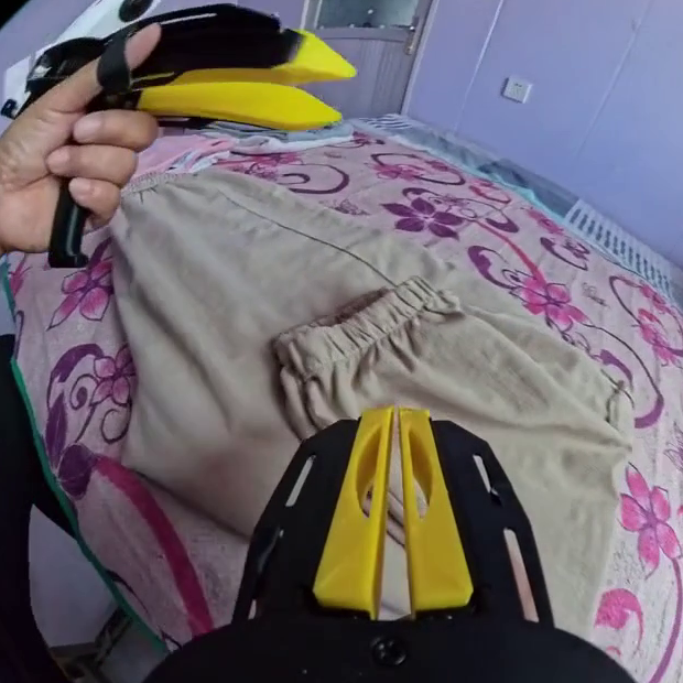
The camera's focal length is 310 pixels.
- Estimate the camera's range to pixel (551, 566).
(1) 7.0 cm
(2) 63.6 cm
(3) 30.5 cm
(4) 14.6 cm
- (4)
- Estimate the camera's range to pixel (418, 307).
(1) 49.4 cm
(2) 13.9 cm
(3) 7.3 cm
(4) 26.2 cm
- (4)
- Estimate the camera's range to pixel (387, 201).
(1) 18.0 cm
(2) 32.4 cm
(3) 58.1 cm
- (3)
